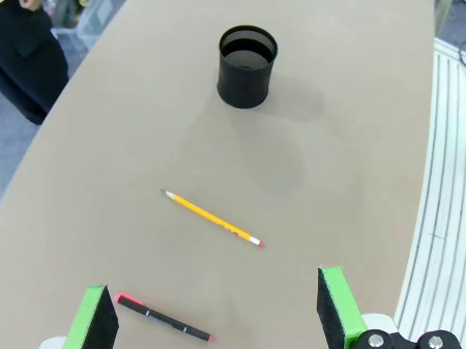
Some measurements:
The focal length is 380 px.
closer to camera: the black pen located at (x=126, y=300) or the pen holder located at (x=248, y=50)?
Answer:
The black pen.
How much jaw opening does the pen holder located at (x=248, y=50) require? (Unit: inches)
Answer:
2.9 inches.
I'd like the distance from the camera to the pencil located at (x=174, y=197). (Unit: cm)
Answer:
52.1 centimeters.
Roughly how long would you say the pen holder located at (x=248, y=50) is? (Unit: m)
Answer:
0.125 meters.
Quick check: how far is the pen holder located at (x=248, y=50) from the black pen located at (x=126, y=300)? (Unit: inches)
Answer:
15.7 inches.
